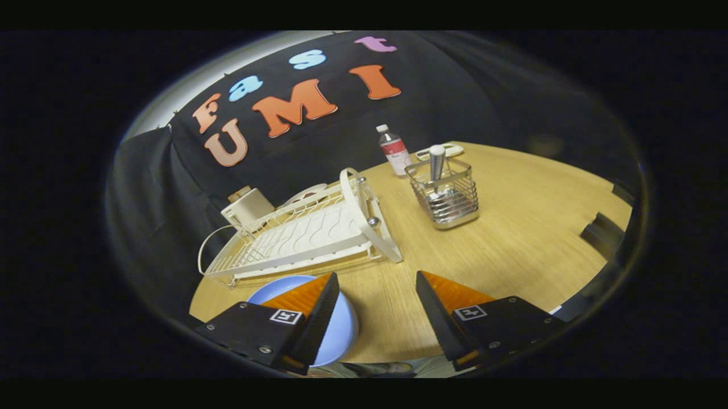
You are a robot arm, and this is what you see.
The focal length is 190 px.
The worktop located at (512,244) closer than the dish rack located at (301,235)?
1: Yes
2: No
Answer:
1
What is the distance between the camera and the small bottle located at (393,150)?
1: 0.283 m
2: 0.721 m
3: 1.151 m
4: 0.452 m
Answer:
4
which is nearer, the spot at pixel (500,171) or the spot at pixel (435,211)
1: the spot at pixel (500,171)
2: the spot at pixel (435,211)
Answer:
2
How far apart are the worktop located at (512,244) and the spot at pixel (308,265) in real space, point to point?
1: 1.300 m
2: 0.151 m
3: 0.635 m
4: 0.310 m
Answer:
4
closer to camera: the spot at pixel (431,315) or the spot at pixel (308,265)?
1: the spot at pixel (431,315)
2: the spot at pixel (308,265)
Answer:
1
